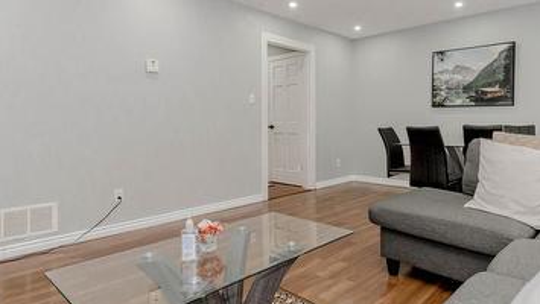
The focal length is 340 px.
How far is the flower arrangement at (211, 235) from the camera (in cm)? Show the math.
Opposite edges: (207, 218), (207, 252)
True size: about 15.4 cm
Apparent size = 252 - 218 = 34 px
Depth = focal length * true size / apparent size = 340 * 15.4 / 34 = 154.0 cm
